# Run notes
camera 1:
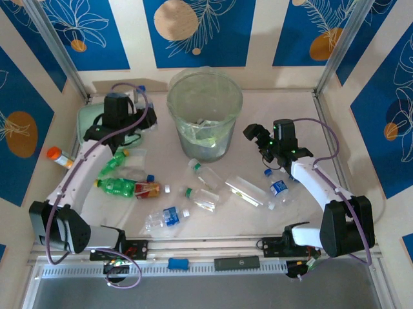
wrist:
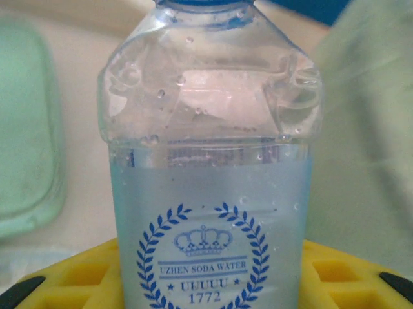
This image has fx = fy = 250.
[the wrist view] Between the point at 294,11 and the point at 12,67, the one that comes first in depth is the point at 12,67.
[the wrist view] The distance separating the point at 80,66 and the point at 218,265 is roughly 41.2 cm.
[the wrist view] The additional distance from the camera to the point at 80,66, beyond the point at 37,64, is 11.9 cm.
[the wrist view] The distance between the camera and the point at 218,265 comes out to 5.4 cm.
